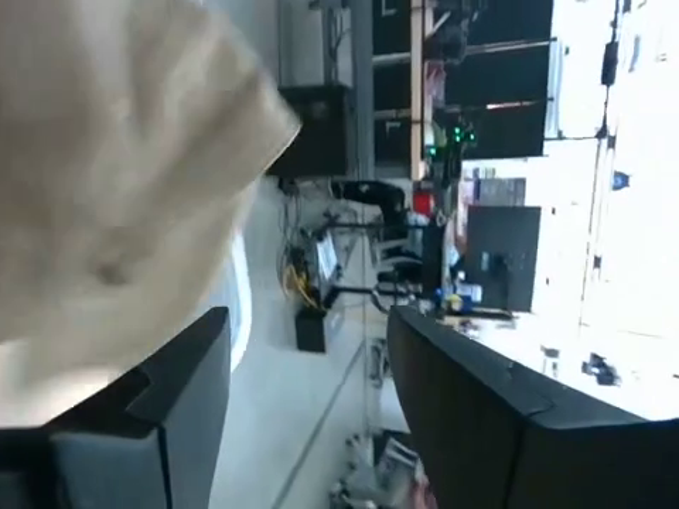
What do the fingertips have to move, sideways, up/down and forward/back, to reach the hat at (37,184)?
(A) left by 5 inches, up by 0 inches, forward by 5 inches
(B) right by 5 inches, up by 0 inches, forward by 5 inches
A
